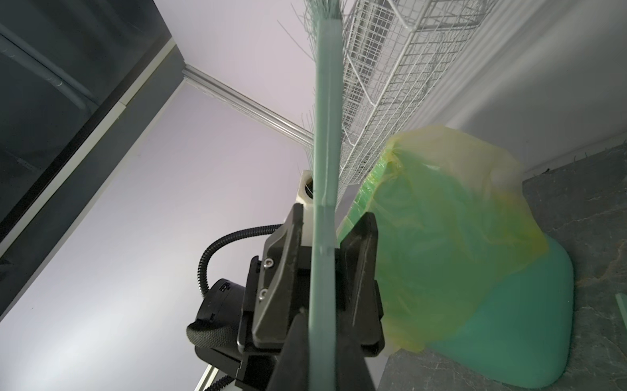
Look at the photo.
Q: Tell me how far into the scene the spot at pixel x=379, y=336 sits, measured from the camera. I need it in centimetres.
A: 16.8 cm
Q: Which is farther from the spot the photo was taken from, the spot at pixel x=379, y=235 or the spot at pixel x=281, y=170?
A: the spot at pixel x=281, y=170
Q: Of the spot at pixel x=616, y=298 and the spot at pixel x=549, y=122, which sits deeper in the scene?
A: the spot at pixel x=549, y=122
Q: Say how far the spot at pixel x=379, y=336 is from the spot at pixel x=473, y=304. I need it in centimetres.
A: 17.6 cm
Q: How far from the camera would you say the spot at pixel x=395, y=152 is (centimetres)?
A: 32.7 cm
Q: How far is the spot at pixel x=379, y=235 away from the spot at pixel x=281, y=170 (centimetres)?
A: 64.7 cm
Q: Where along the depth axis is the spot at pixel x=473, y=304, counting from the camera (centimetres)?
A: 28.6 cm
